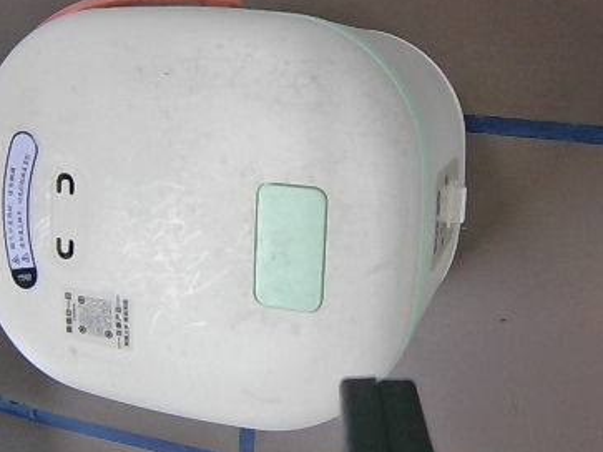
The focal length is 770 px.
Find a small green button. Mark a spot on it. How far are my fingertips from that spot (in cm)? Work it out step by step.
Where the fingertips would meet: at (379, 431), depth ≈ 16.0 cm
Small green button: at (293, 213), depth ≈ 26.8 cm
Forward = object depth − fingertip depth = 26.8 − 16.0 = 10.8 cm
Right of the fingertips ≈ -2.3 cm
Down from the fingertips ≈ -3.5 cm
Distance = √(forward² + right² + down²) = √(10.8² + (-2.3)² + (-3.5)²) = 11.6 cm
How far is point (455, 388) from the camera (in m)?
0.447
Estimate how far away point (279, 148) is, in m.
0.267
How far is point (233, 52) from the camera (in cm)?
27.2
